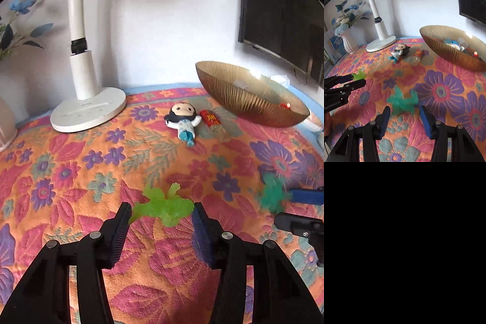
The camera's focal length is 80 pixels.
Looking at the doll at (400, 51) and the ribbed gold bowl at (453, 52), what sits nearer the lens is the ribbed gold bowl.
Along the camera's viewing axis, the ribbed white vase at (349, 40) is 32.1 centimeters out.
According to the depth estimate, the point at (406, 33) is 37.6 centimeters from the camera.
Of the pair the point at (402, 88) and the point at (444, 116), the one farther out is the point at (402, 88).
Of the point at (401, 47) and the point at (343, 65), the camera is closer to the point at (401, 47).
